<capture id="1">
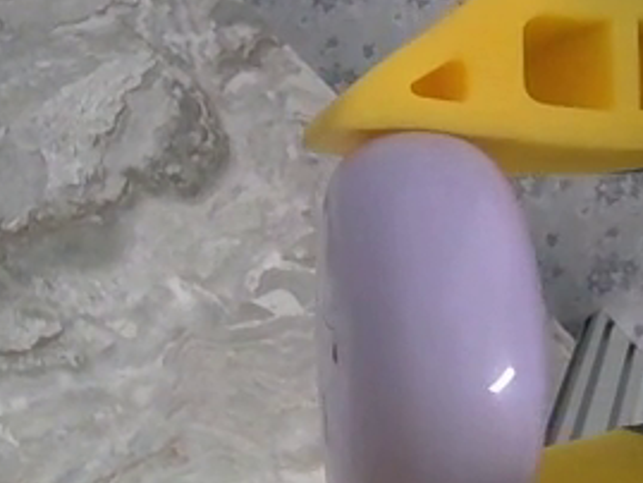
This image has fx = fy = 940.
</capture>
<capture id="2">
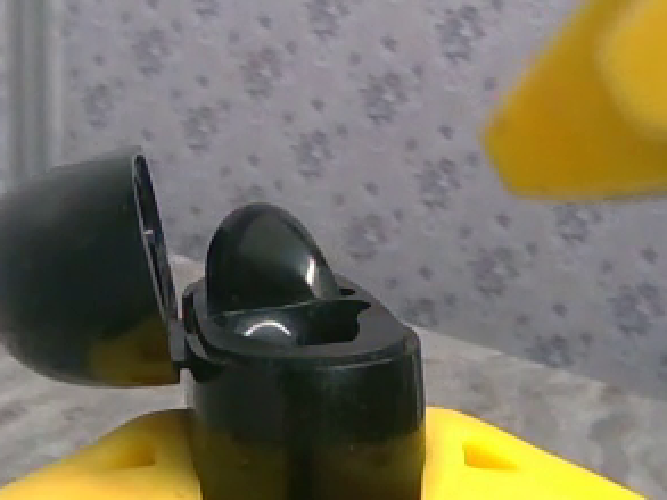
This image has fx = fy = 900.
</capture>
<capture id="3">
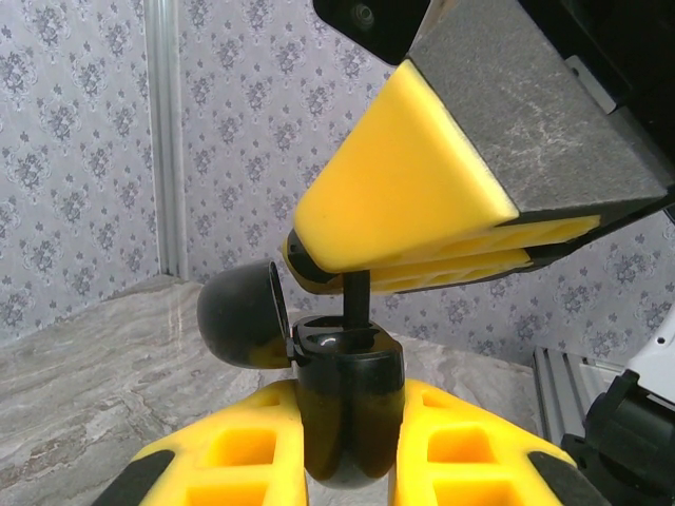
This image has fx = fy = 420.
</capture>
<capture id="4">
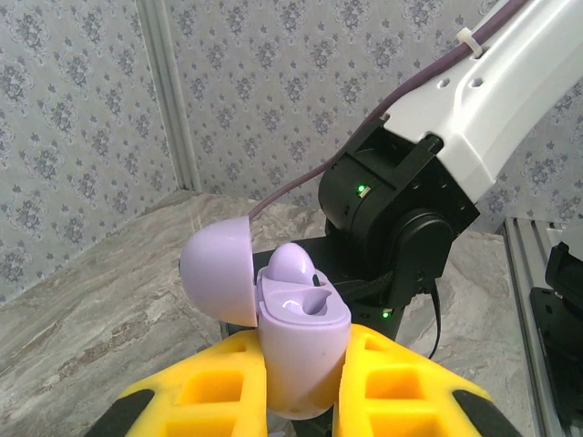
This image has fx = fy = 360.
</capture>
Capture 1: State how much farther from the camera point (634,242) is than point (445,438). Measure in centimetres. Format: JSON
{"value_cm": 70.1}
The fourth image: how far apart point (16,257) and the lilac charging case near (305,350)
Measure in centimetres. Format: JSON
{"value_cm": 67.2}
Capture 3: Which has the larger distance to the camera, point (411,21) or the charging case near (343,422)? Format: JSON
{"value": "point (411,21)"}
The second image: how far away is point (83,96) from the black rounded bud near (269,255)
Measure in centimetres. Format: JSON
{"value_cm": 82.8}
